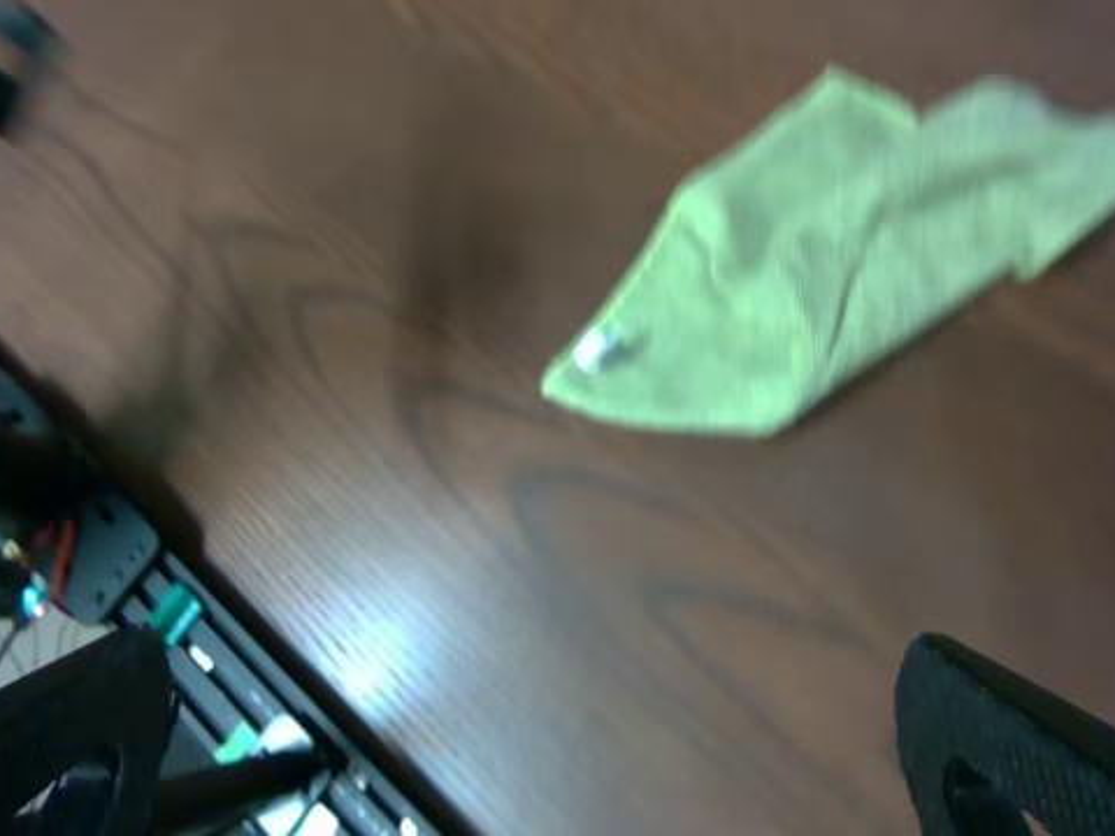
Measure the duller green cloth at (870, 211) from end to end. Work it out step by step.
Physical span ≈ 31.6 cm
Opposite edges: (553, 401), (1047, 105)
Span in pixels = √((1047 − 553)² + (401 − 105)²) = 576 px
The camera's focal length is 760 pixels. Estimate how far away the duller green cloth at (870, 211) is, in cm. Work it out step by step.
Distance = focal length × physical span ÷ span in pixels = 760 × 31.6 ÷ 576 = 41.7 cm
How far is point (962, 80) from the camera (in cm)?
45.1
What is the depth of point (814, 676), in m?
0.376
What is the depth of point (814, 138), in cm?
45.6
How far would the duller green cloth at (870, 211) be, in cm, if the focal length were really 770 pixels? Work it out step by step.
Distance = focal length × physical span ÷ span in pixels = 770 × 31.6 ÷ 576 = 42.2 cm
